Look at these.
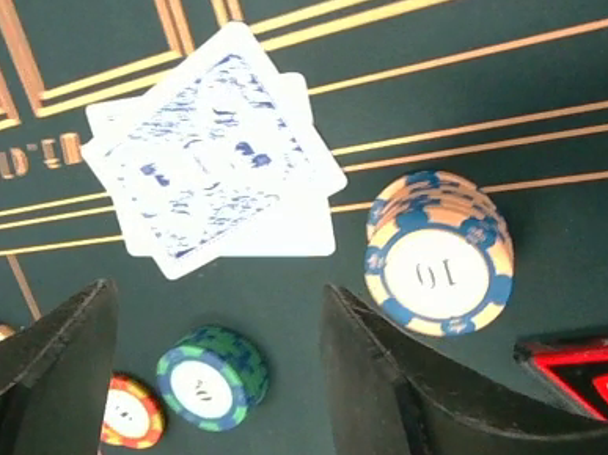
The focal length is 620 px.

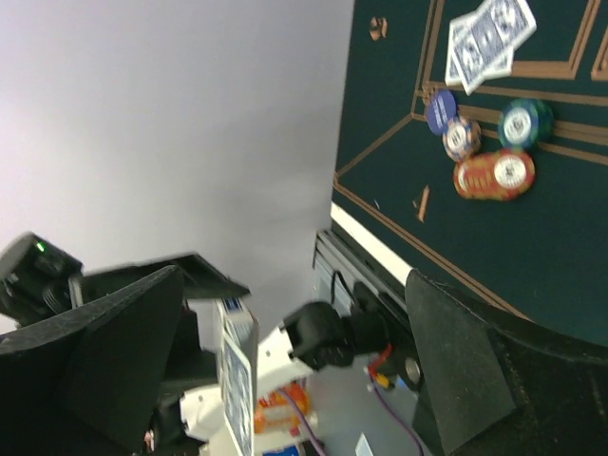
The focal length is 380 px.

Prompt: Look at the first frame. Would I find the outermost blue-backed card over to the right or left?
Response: left

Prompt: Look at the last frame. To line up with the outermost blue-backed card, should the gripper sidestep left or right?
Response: right

